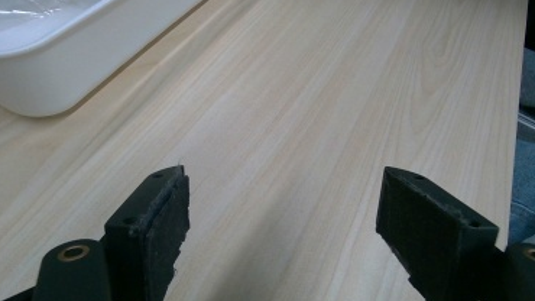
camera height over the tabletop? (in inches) 5.9
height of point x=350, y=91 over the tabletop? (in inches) 0.0
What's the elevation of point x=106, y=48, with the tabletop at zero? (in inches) 1.0
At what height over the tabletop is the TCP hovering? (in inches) 2.1
